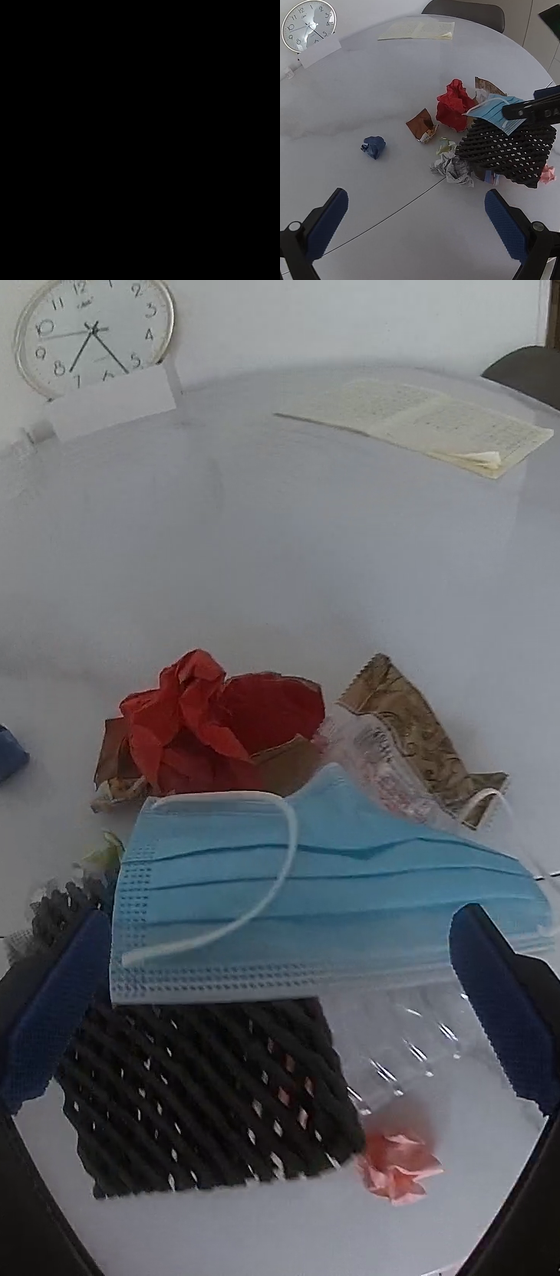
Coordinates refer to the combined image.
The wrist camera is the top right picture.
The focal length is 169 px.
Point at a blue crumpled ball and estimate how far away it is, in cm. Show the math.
Pixel: (374, 147)
Endpoints: (363, 140), (382, 151)
Span in pixels = sqrt((382 - 363)^2 + (151 - 140)^2) = 22 px
Real span: about 4.1 cm
Distance from the camera = focal length * real span / span in pixels = 169 * 4.1 / 22 = 31.5 cm
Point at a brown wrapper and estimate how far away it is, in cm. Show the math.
Pixel: (422, 128)
Endpoints: (412, 134), (432, 121)
Span in pixels = sqrt((432 - 412)^2 + (134 - 121)^2) = 24 px
Real span: about 4.6 cm
Distance from the camera = focal length * real span / span in pixels = 169 * 4.6 / 24 = 32.4 cm
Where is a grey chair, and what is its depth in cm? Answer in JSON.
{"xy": [465, 12], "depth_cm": 67.2}
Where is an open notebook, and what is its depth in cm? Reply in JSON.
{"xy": [419, 30], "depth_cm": 59.2}
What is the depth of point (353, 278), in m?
0.205
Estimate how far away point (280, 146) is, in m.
0.363
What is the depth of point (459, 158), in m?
0.233
